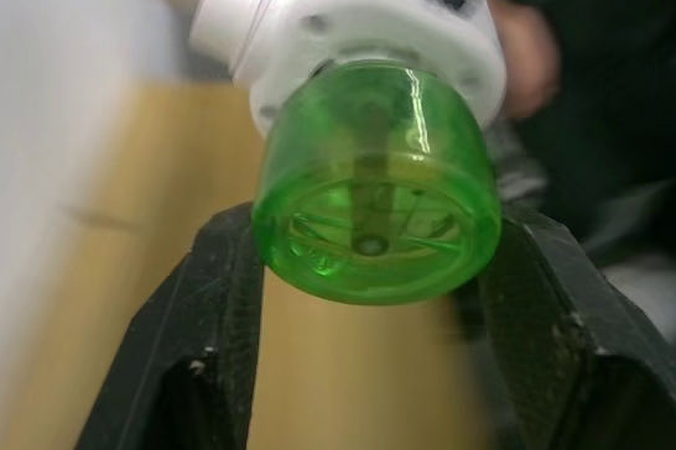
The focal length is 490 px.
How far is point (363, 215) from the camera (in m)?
0.076
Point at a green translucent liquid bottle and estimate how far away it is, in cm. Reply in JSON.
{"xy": [375, 210], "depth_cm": 7.6}
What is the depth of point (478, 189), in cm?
7.3
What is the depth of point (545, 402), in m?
0.066
